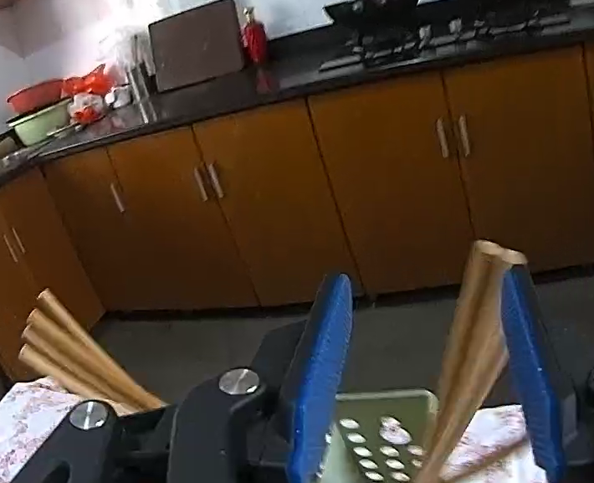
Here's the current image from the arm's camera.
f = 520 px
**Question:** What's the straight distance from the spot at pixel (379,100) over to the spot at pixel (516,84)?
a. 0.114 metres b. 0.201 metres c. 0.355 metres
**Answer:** c.

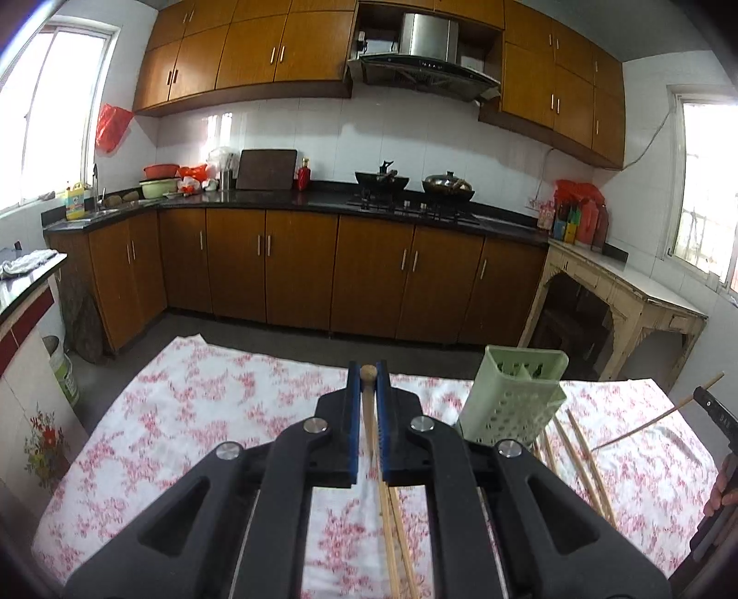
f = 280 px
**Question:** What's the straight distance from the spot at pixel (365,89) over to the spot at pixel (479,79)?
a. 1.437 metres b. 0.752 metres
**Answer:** b.

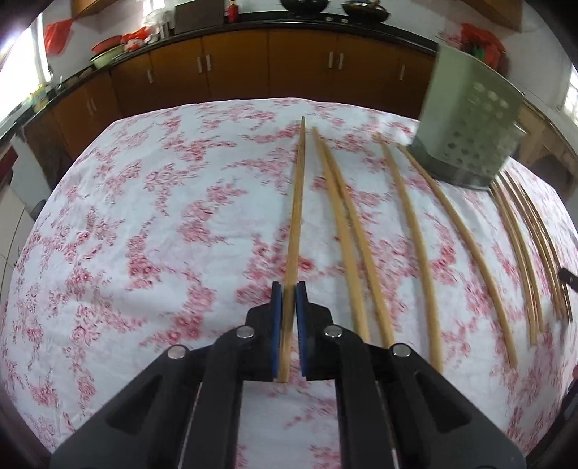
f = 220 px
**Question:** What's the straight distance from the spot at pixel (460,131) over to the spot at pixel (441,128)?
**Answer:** 0.020 metres

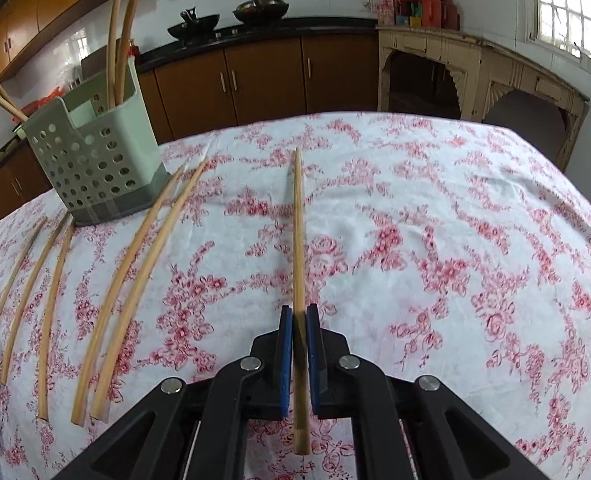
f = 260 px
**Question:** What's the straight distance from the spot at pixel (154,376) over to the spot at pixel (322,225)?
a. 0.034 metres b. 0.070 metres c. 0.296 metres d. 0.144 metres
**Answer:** d.

